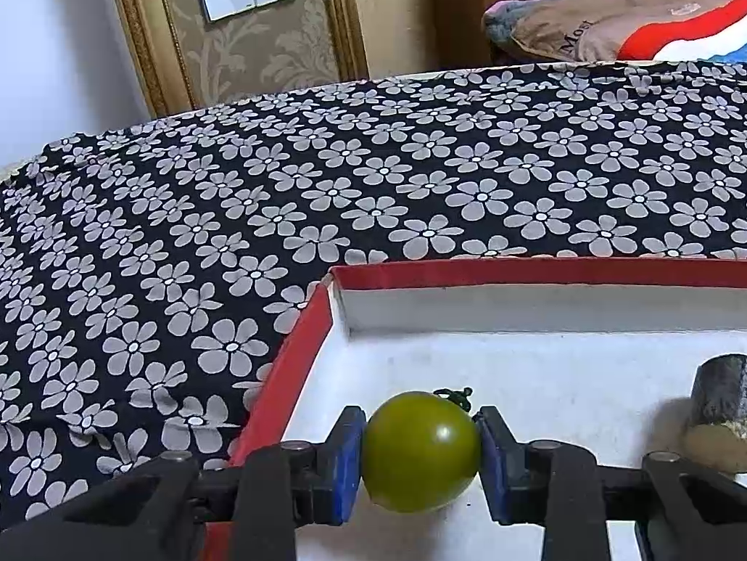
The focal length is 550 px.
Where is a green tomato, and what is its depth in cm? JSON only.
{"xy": [418, 446], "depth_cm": 13.1}
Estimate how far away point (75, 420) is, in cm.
21.2
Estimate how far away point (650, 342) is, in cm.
21.0
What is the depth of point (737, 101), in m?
0.395
